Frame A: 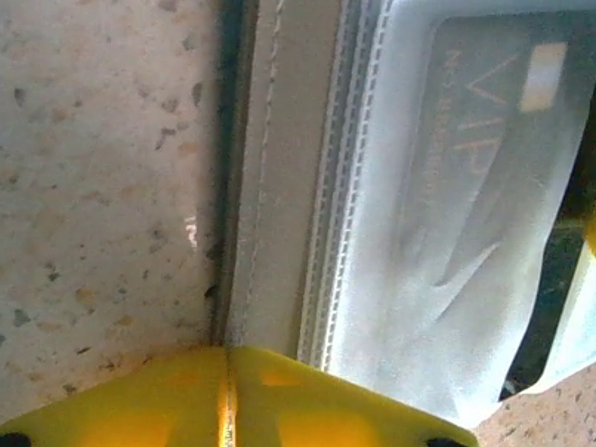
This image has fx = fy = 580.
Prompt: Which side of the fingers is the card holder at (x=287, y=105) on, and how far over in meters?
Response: Right: 0.008 metres.

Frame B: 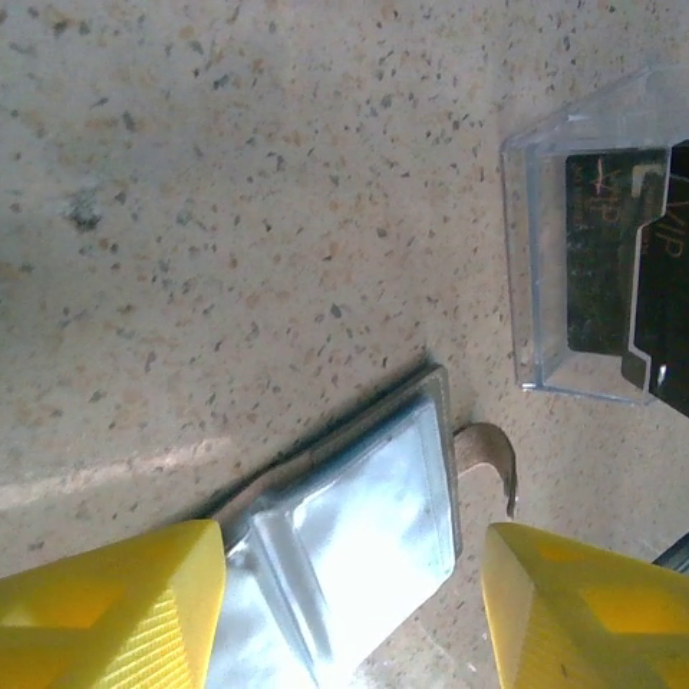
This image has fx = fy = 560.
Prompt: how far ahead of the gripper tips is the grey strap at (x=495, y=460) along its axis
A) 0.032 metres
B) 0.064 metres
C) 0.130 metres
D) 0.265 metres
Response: C

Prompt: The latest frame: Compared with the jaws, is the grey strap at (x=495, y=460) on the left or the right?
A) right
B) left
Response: A

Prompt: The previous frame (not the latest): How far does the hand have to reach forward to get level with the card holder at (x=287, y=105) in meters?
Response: 0.008 metres.

